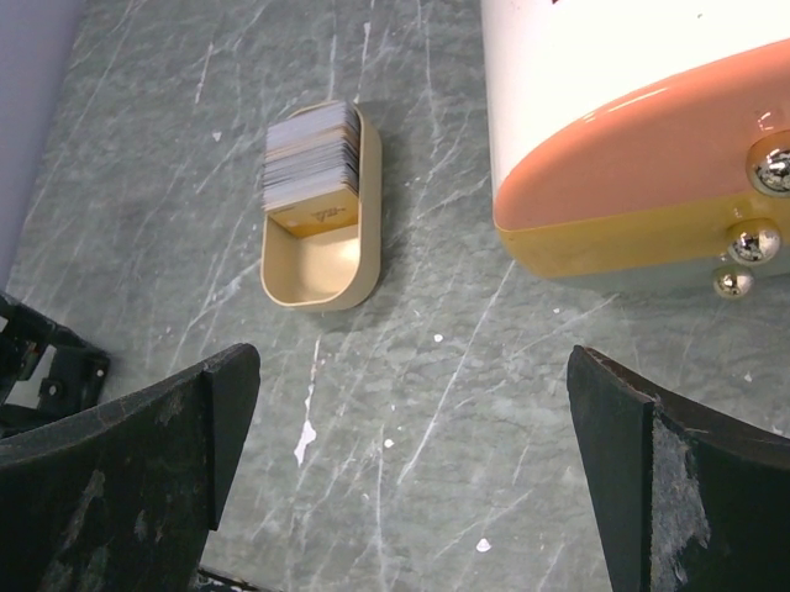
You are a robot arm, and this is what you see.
How much further along its pointing direction must the tool tip go to reach the level of the tan tray at (322, 268)?
=> 257 mm.
Figure out whether the tan tray at (322, 268) lies left or right of the hand.
=> Left.
